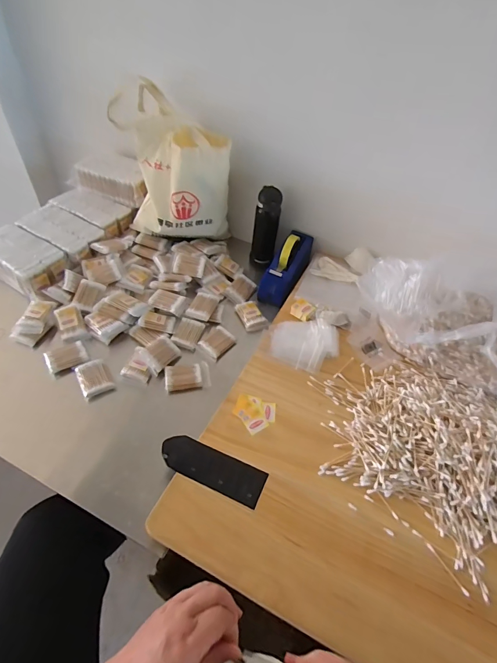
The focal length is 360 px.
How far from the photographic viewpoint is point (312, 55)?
79.8cm

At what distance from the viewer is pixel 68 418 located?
719 mm

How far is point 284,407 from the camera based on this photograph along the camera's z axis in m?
0.676

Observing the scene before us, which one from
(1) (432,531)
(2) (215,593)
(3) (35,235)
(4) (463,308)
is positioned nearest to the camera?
(2) (215,593)

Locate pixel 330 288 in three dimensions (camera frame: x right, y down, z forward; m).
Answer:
(0.201, -0.106, 0.885)

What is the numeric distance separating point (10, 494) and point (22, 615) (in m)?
0.511

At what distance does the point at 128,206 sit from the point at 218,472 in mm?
803

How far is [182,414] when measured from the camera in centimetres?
72.7

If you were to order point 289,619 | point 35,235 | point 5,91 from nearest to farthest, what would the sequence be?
point 289,619
point 35,235
point 5,91

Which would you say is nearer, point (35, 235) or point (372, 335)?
point (372, 335)

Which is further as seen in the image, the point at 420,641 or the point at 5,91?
the point at 5,91

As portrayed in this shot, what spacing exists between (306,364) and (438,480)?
29.9cm

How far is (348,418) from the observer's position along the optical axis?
2.167ft

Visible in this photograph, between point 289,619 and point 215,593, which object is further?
point 289,619

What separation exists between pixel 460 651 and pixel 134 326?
2.494ft

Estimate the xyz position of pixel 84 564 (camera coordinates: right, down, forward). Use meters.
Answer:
(-0.261, 0.370, 0.572)

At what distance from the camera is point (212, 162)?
2.770ft

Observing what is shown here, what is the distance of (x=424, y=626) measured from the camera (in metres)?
0.485

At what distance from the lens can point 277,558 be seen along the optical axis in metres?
0.512

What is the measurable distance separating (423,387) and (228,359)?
0.402 meters

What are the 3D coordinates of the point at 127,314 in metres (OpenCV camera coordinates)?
(-0.268, -0.037, 0.797)

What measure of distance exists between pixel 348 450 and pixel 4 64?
1381mm

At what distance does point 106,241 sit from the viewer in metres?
0.938
